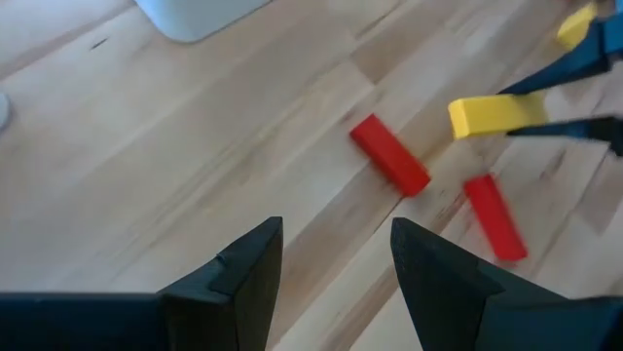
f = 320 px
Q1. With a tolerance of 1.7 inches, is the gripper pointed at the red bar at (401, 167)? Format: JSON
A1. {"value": false}

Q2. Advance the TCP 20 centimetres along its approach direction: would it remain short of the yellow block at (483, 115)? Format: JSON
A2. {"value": false}

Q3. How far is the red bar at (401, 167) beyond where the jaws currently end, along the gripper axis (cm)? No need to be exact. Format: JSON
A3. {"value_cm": 15}

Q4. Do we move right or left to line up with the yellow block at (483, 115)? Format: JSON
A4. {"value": "right"}

